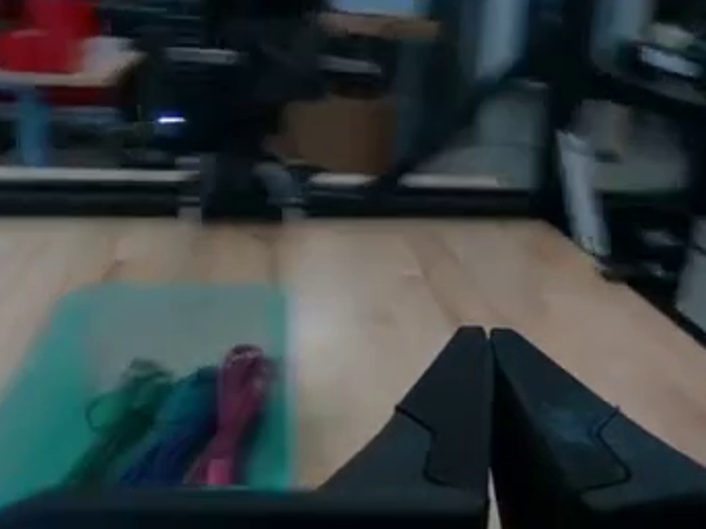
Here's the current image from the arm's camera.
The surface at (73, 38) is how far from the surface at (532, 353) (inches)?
92.8 in
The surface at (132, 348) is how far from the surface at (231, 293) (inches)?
2.6 in
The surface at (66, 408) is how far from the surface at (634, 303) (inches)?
18.2 in
